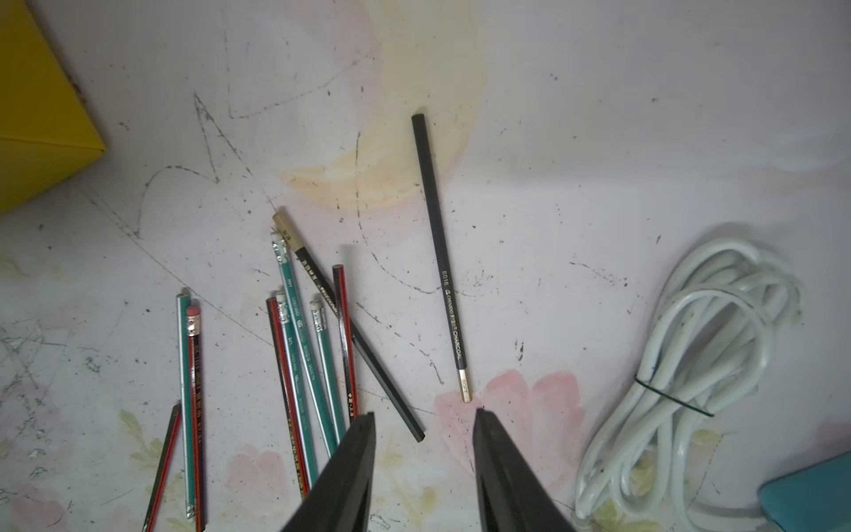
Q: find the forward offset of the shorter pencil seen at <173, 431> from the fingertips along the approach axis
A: 8.7 cm.
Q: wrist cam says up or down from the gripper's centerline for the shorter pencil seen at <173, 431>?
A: Down.
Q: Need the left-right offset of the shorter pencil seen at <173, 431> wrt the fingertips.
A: 19.4 cm left.
